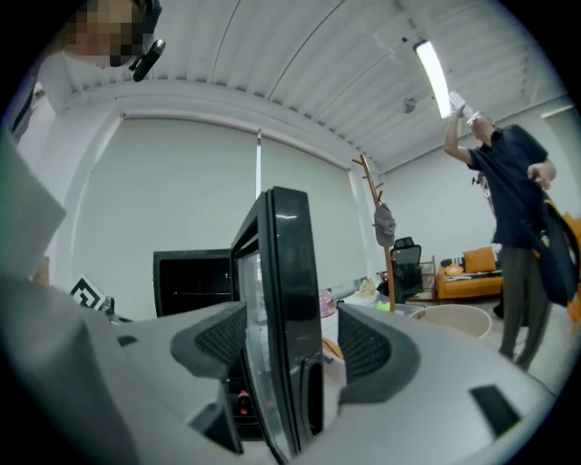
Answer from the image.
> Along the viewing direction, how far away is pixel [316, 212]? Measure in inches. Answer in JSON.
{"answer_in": 68.2}
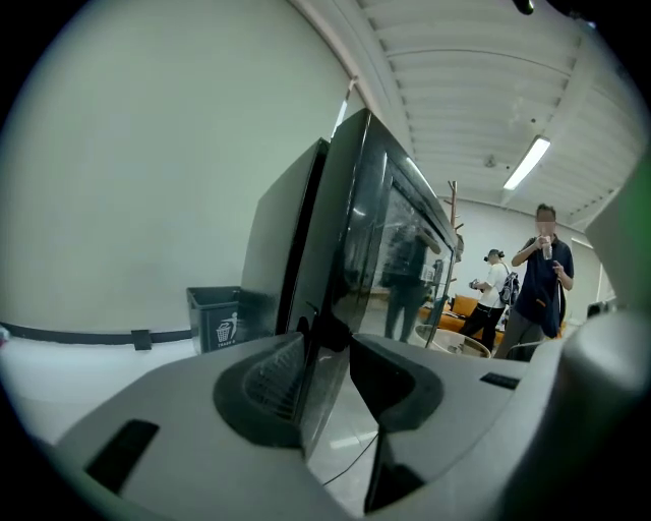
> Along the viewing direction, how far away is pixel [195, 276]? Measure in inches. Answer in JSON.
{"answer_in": 20.6}
